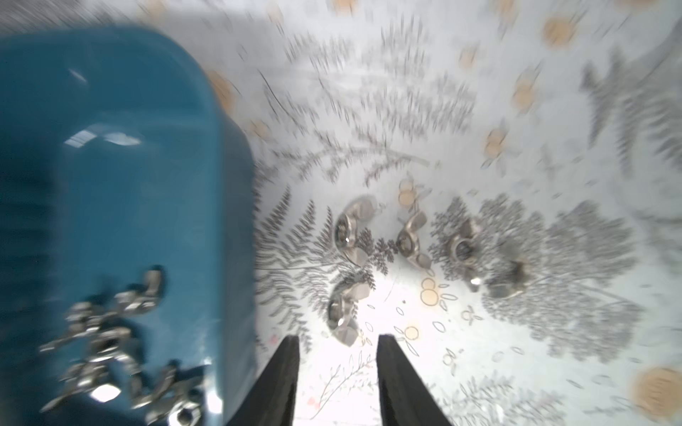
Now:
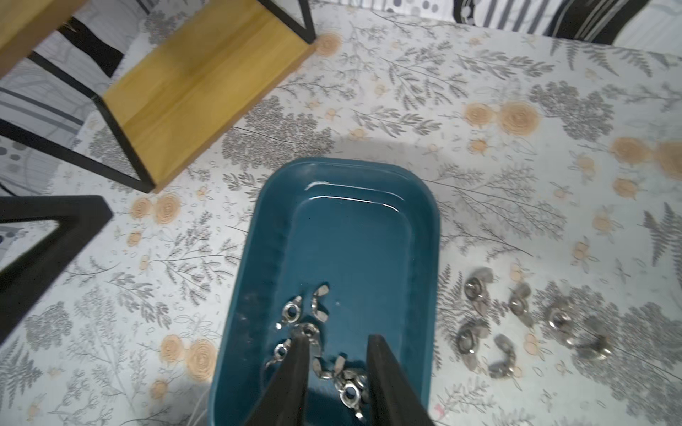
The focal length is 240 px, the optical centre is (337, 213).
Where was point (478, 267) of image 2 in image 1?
[355, 196]
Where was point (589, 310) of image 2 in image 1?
[505, 229]
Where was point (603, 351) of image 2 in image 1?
[520, 283]
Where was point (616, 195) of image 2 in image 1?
[545, 47]
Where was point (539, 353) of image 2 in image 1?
[440, 301]
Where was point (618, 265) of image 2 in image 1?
[545, 155]
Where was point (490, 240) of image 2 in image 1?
[369, 150]
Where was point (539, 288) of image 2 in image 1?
[439, 210]
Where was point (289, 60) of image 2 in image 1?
out of view
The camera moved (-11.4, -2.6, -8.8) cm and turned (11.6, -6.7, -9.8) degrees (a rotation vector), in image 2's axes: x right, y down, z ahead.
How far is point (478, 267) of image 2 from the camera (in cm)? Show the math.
Same point in image 1: (355, 196)
Lens distortion: small
Without the rotation = (355, 196) rotated by (-11.6, 6.7, 9.8) degrees = (382, 251)
Shift in x = 382 − 478 = -96 px
Pixels from centre = 382 − 337 = 45 px
Depth = (focal length × move right − pixels from centre × move ahead) ÷ shift = (240 × (-11.4) − 45 × (-8.8)) ÷ (-96) = (-2736 − (-396)) ÷ (-96) = -2340 ÷ (-96) = 24.4 cm
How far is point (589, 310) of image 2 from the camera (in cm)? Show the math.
Same point in image 1: (505, 229)
Lens distortion: small
Without the rotation = (505, 229) rotated by (-11.6, 6.7, 9.8) degrees = (550, 319)
Shift in x = 550 − 589 = -39 px
Pixels from centre = 550 − 337 = 213 px
Depth = (focal length × move right − pixels from centre × move ahead) ÷ shift = (240 × (-11.4) − 213 × (-8.8)) ÷ (-39) = (-2736 − (-1874.4)) ÷ (-39) = -861.6 ÷ (-39) = 22.1 cm
